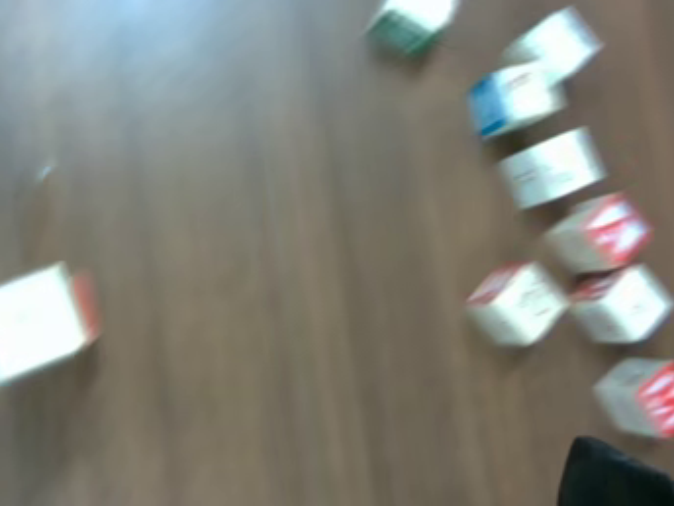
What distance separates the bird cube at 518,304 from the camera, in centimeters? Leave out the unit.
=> 32.1
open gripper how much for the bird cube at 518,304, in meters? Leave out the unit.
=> 0.042
